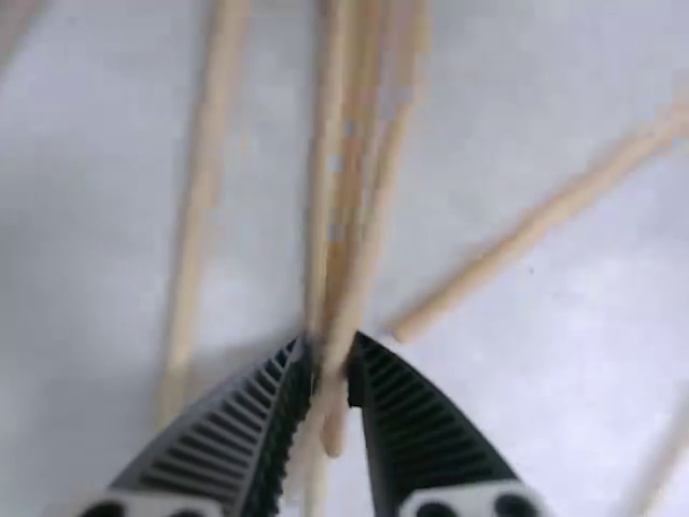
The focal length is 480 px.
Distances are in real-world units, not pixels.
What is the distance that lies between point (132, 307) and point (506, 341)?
0.314ft

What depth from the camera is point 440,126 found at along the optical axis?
4.10 inches

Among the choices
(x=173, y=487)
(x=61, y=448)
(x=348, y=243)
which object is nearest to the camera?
(x=173, y=487)

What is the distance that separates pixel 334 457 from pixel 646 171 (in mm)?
108

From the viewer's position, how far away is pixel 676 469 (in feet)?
0.53

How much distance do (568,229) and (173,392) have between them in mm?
108

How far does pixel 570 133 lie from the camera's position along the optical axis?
10.7 centimetres

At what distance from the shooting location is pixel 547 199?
0.11 meters

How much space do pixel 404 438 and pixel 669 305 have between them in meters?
0.09

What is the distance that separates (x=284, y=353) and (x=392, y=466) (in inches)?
1.59

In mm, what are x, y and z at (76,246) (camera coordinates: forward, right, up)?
(109, -60, 3)

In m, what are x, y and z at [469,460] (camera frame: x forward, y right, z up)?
(0.087, 0.022, -0.036)

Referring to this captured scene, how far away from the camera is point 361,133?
9.9cm

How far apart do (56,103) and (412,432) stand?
0.310 feet

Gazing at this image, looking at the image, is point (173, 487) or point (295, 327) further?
point (295, 327)

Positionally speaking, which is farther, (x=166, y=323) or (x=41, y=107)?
(x=166, y=323)

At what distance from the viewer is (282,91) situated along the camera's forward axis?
98 mm

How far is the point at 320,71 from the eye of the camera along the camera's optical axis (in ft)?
0.31

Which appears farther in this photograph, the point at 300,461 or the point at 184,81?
the point at 300,461

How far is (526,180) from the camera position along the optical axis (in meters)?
0.11

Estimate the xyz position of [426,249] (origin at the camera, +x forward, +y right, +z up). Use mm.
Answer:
(117, 20, 2)

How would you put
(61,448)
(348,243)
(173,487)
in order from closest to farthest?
1. (173,487)
2. (348,243)
3. (61,448)

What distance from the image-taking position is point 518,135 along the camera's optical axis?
0.11 meters
